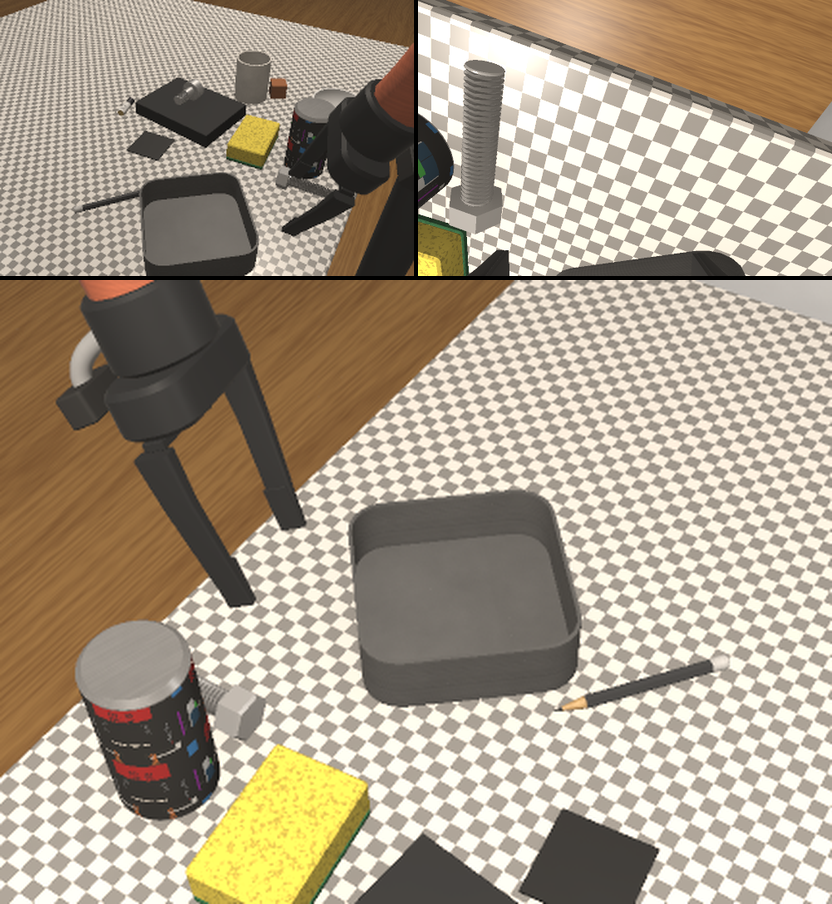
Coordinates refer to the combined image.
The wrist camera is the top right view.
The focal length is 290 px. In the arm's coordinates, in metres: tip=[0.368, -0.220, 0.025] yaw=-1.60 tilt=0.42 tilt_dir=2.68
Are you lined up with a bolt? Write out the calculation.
Bolt: at (479, 150)
Spot straight below the gripper: (617, 197)
Gap right in the picture ~ -0.077 m
Gap up in the picture ~ 0.038 m
Picture right, in the arm's axes = (cos(yaw), sin(yaw)) = (cos(-1.60), sin(-1.60)) = (-0.029, -1.000)
Picture up, in the arm's axes = (-sin(yaw), cos(yaw)) = (1.000, -0.029)
Move = gap right * picture right + gap up * picture up = -0.077 * (-0.029, -1.000) + 0.038 * (1.000, -0.029) = (0.040, 0.076) m
New position = tip + move = (0.368, -0.220) + (0.040, 0.076) = (0.408, -0.144) m
Length of the move = sqrt(0.040**2 + 0.076**2) = 0.086 m
Lined up (within 0.02 m)? 0.086 >= 0.02, so no
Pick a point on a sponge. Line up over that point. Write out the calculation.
Sponge: at (418, 260)
Spot straight below the gripper: (617, 197)
Gap right in the picture ~ -0.137 m
Gap up in the picture ~ -0.051 m
Picture right, in the arm's axes = (cos(yaw), sin(yaw)) = (cos(-1.60), sin(-1.60)) = (-0.029, -1.000)
Picture up, in the arm's axes = (-sin(yaw), cos(yaw)) = (1.000, -0.029)
Move = gap right * picture right + gap up * picture up = -0.137 * (-0.029, -1.000) + (-0.051) * (1.000, -0.029) = (-0.047, 0.138) m
New position = tip + move = (0.368, -0.220) + (-0.047, 0.138) = (0.321, -0.082) m
Length of the move = sqrt((-0.047)**2 + 0.138**2) = 0.146 m
Already lined up (within 0.02 m)? 0.146 >= 0.02, so no
